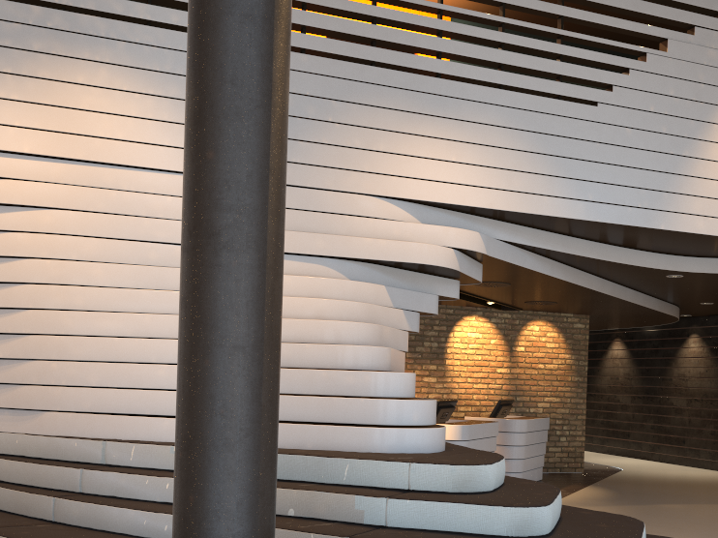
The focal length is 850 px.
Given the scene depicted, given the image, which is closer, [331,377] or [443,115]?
[331,377]

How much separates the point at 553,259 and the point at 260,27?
642 centimetres

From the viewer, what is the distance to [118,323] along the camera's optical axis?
6.13 meters

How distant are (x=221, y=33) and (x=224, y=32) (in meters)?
0.01

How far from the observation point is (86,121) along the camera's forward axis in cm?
640

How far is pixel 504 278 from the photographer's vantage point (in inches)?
367

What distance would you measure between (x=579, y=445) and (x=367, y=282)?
25.1 ft

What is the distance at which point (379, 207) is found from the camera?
7.14m

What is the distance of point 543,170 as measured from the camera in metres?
7.69

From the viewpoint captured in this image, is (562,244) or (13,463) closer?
(13,463)

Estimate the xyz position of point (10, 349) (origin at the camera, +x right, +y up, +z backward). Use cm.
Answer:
(-250, -58, -618)

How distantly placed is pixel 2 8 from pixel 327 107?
239 centimetres

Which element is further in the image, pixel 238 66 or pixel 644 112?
pixel 644 112

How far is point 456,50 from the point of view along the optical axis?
7509mm

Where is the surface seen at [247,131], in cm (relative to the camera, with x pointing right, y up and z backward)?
(-39, 47, -309)

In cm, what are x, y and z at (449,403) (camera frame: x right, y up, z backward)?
(108, -159, -1002)

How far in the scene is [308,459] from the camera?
5.09m

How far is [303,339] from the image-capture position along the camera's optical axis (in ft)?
20.1

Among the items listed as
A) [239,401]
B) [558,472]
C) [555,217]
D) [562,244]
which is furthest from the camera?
[558,472]

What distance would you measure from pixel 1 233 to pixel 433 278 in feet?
11.7

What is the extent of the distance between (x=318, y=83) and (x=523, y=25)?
2.02 m

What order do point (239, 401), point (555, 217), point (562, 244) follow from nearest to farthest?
point (239, 401) → point (555, 217) → point (562, 244)

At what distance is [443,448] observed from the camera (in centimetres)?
564
